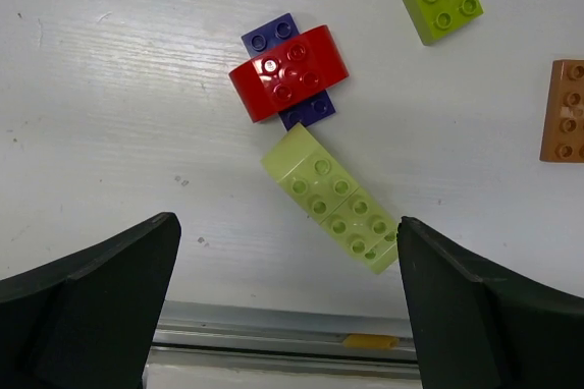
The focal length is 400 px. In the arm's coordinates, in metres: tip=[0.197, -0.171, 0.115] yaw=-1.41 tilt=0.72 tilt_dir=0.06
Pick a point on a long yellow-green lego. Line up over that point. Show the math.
Long yellow-green lego: pixel (298, 163)
Going straight down, the gripper lands at: (278, 189)
Gap right in the picture ~ 0.010 m
Gap up in the picture ~ 0.015 m
Picture right, in the arm's axes = (cos(yaw), sin(yaw)) = (cos(-1.41), sin(-1.41)) = (0.160, -0.987)
Picture up, in the arm's axes = (-sin(yaw), cos(yaw)) = (0.987, 0.160)
Move = gap right * picture right + gap up * picture up = 0.010 * (0.160, -0.987) + 0.015 * (0.987, 0.160) = (0.016, -0.007) m
Goal = tip + move = (0.197, -0.171) + (0.016, -0.007) = (0.213, -0.178) m
Distance to move = sqrt(0.016**2 + (-0.007)**2) = 0.017 m
Lined up to begin with (within 0.02 m)? 0.017 < 0.02, so yes
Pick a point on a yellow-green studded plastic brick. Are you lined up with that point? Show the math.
Yellow-green studded plastic brick: pixel (359, 224)
Going straight down, the gripper lands at: (278, 189)
Gap right in the picture ~ 0.044 m
Gap up in the picture ~ -0.019 m
Picture right, in the arm's axes = (cos(yaw), sin(yaw)) = (cos(-1.41), sin(-1.41)) = (0.160, -0.987)
Picture up, in the arm's axes = (-sin(yaw), cos(yaw)) = (0.987, 0.160)
Move = gap right * picture right + gap up * picture up = 0.044 * (0.160, -0.987) + (-0.019) * (0.987, 0.160) = (-0.012, -0.046) m
Goal = tip + move = (0.197, -0.171) + (-0.012, -0.046) = (0.185, -0.217) m
Distance to move = sqrt((-0.012)**2 + (-0.046)**2) = 0.048 m
Lined up (within 0.02 m)? 0.048 >= 0.02, so no
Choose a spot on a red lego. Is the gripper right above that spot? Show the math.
Red lego: pixel (305, 64)
Going straight down, the gripper lands at: (278, 189)
Gap right in the picture ~ 0.015 m
Gap up in the picture ~ 0.066 m
Picture right, in the arm's axes = (cos(yaw), sin(yaw)) = (cos(-1.41), sin(-1.41)) = (0.160, -0.987)
Picture up, in the arm's axes = (-sin(yaw), cos(yaw)) = (0.987, 0.160)
Move = gap right * picture right + gap up * picture up = 0.015 * (0.160, -0.987) + 0.066 * (0.987, 0.160) = (0.068, -0.004) m
Goal = tip + move = (0.197, -0.171) + (0.068, -0.004) = (0.265, -0.175) m
Distance to move = sqrt(0.068**2 + (-0.004)**2) = 0.068 m
Lined up (within 0.02 m)? 0.068 >= 0.02, so no
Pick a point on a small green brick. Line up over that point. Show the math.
Small green brick: pixel (443, 3)
Going straight down, the gripper lands at: (278, 189)
Gap right in the picture ~ 0.092 m
Gap up in the picture ~ 0.102 m
Picture right, in the arm's axes = (cos(yaw), sin(yaw)) = (cos(-1.41), sin(-1.41)) = (0.160, -0.987)
Picture up, in the arm's axes = (-sin(yaw), cos(yaw)) = (0.987, 0.160)
Move = gap right * picture right + gap up * picture up = 0.092 * (0.160, -0.987) + 0.102 * (0.987, 0.160) = (0.115, -0.074) m
Goal = tip + move = (0.197, -0.171) + (0.115, -0.074) = (0.312, -0.245) m
Distance to move = sqrt(0.115**2 + (-0.074)**2) = 0.137 m
Lined up to begin with (within 0.02 m)? 0.137 >= 0.02, so no
